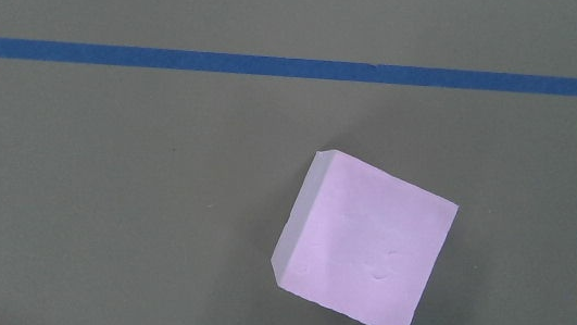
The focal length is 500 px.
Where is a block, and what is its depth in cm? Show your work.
Location: (364, 234)
Edges: (332, 309), (390, 175)
Apparent size = √((390 - 332)² + (309 - 175)²) = 146 px
Physical size ≈ 6.2 cm
Distance = focal length × physical size / apparent size = 500 × 6.2 / 146 = 21.2 cm
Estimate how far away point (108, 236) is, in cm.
26.1
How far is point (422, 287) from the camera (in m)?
0.218
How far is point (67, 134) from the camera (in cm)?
25.8
